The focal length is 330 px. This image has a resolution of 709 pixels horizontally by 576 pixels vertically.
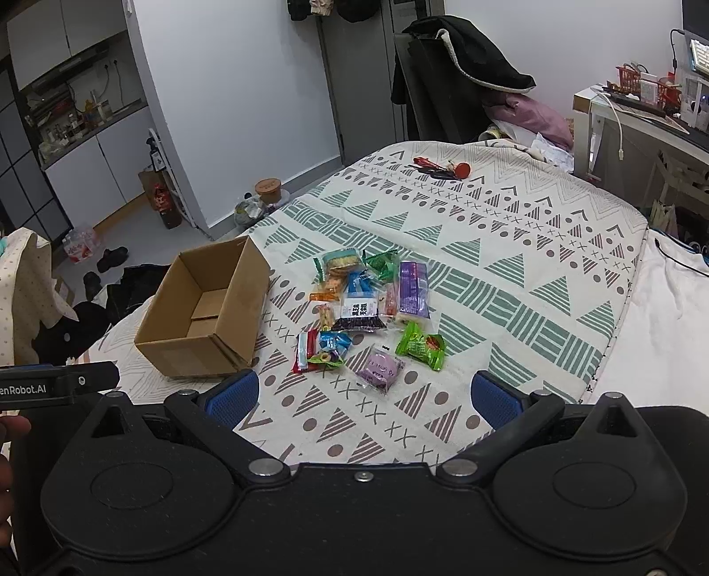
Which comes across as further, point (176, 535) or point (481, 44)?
point (481, 44)

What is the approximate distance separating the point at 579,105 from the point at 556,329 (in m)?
0.490

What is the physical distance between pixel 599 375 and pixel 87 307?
171.3 cm

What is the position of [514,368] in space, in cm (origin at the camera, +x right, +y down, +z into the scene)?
(18.0, 9.2, 36.0)

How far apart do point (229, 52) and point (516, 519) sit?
1.659 meters

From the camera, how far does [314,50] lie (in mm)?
1388

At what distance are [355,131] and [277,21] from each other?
764 millimetres

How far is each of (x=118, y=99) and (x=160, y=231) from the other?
4.882 ft

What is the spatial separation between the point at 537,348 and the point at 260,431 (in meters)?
0.352

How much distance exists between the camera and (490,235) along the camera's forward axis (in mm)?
537

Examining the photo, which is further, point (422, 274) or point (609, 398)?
point (422, 274)

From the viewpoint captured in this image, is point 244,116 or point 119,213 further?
point 119,213

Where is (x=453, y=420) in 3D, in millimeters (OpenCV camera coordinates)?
(95, 135, 323)

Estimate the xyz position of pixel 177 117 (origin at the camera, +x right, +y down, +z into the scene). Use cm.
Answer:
(-79.9, -74.8, 111.5)

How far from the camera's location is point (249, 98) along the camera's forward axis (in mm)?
1306

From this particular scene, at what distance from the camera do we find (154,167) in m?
1.432

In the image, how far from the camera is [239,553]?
3.4cm

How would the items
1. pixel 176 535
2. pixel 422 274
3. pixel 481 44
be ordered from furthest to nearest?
1. pixel 481 44
2. pixel 422 274
3. pixel 176 535

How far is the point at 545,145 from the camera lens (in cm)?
75.7

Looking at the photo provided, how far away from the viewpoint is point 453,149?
2.480ft

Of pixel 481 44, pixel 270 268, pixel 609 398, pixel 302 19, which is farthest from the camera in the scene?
pixel 302 19

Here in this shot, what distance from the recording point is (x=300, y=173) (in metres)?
1.728

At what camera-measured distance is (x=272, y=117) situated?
1443 millimetres
